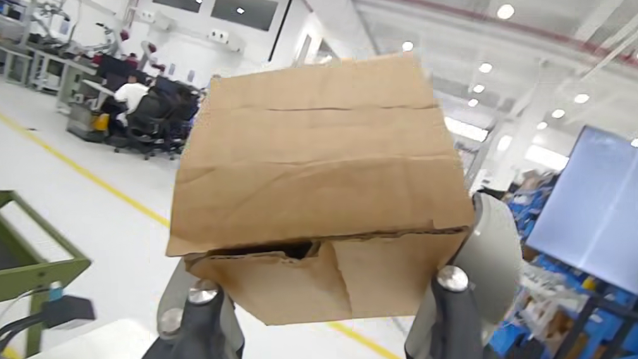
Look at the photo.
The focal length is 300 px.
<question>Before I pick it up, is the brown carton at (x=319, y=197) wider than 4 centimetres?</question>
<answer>yes</answer>
